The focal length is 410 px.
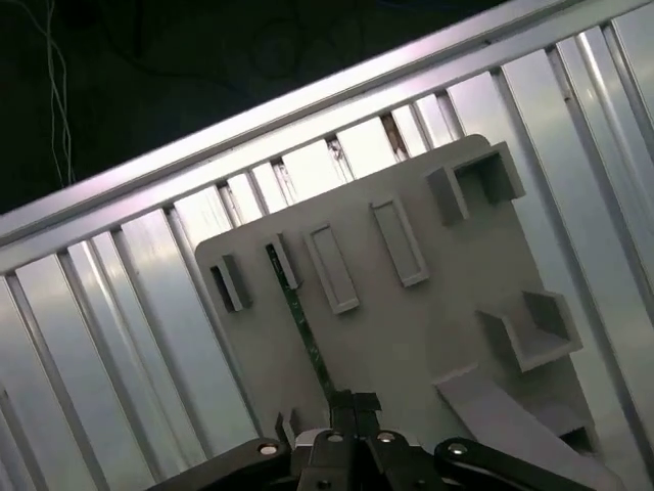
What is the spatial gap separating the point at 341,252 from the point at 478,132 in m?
0.122

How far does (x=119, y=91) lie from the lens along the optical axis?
3.625ft

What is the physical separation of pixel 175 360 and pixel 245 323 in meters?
0.058

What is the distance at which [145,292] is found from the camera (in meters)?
0.278

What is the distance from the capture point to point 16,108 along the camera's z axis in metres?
1.120

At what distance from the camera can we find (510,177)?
0.228 metres

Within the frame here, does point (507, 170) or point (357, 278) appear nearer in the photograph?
point (507, 170)

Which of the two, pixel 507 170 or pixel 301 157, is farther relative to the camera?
pixel 301 157

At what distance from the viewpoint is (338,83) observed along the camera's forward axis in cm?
26.9

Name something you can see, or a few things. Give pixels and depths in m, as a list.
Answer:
- grey fixture plate (409, 339): 0.267 m
- small holder block (227, 285): 0.244 m

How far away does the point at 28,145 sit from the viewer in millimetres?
1122

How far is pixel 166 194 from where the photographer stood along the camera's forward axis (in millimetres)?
273

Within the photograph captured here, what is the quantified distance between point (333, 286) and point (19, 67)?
132.4cm

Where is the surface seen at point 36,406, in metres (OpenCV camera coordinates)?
(-0.201, 0.108, 0.278)

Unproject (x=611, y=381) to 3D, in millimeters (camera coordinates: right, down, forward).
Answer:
(196, 89, 274)

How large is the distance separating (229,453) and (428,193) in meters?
0.206

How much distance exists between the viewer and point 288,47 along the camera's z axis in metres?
1.092
